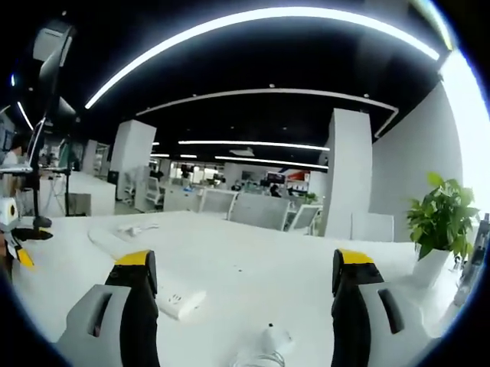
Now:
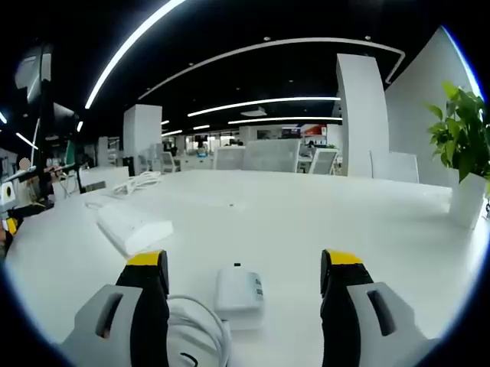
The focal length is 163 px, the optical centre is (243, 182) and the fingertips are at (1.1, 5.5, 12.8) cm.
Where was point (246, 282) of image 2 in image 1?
[282, 337]
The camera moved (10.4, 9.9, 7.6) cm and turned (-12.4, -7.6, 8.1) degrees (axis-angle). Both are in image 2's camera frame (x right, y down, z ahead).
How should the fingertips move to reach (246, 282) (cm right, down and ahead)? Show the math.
In image 1: (282, 337)
Lens distortion: too large to triangulate
Depth ≈ 10.4 cm
Right of the camera ≈ 0.2 cm
Down from the camera ≈ 7.4 cm
From the fingertips = (right, down, depth) - fingertips = (0.2, 7.4, 10.4) - (1.1, 5.5, 12.8) = (-0.9, 1.9, -2.4) cm
Between the fingers? no
